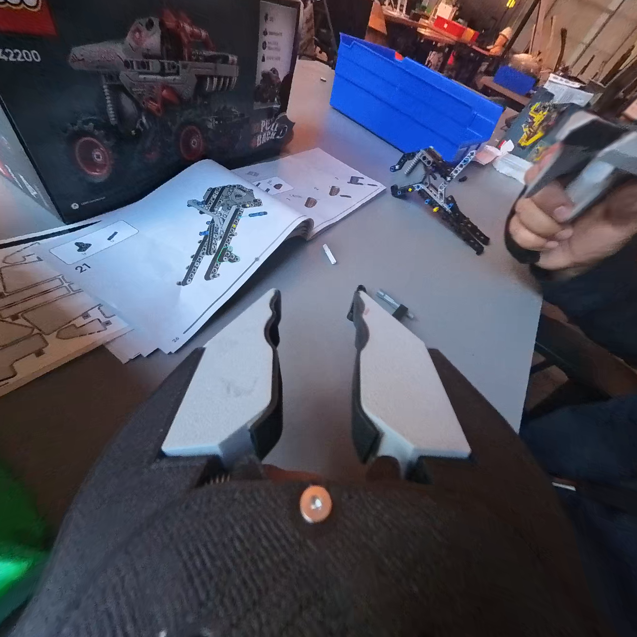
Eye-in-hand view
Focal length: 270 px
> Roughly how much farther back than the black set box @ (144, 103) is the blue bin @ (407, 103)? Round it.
~0.26 meters.
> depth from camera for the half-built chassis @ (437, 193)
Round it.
~0.37 meters.
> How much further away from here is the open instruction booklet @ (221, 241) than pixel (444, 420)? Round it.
~0.15 meters.
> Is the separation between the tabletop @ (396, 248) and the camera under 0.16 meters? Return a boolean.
False
